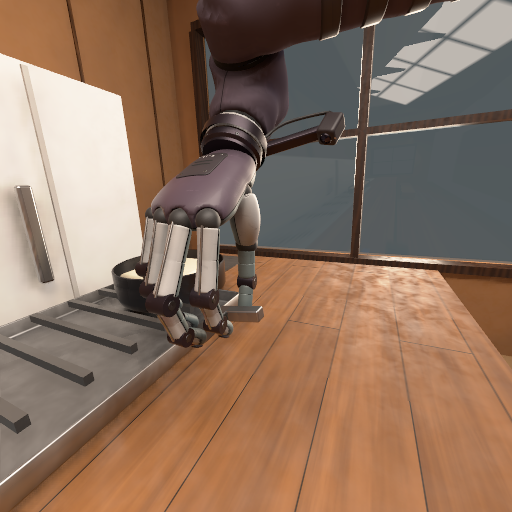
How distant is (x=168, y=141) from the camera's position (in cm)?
193.6

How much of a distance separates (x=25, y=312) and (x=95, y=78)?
133.6 cm

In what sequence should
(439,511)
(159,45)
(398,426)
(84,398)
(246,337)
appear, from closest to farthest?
(439,511) → (398,426) → (84,398) → (246,337) → (159,45)

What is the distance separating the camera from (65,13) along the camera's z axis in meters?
1.257

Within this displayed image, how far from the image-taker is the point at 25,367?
1.553ft

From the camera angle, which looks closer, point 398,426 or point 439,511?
point 439,511

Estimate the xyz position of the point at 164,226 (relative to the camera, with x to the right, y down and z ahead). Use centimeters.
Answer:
(-6.8, -2.2, 18.8)

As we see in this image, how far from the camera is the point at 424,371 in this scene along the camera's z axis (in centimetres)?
43.3

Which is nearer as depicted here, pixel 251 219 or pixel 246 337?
pixel 251 219

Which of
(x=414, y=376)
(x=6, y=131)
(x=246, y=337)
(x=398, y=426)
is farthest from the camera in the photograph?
(x=6, y=131)

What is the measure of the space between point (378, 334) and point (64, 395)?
0.591 m

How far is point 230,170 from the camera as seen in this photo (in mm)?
201

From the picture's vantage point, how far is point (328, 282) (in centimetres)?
85.5

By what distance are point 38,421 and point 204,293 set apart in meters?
0.389

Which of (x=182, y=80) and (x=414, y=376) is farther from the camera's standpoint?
(x=182, y=80)

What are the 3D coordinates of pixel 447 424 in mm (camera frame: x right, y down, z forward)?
(255, 225, 336)

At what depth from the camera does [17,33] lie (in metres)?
1.099

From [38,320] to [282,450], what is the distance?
0.572 metres

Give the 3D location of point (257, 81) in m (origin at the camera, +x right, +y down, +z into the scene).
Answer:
(0.001, -0.163, 0.236)

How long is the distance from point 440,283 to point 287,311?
0.534 metres

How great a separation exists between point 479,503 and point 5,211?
112.4cm

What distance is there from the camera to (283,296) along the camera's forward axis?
0.756m

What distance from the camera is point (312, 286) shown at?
82.5 cm
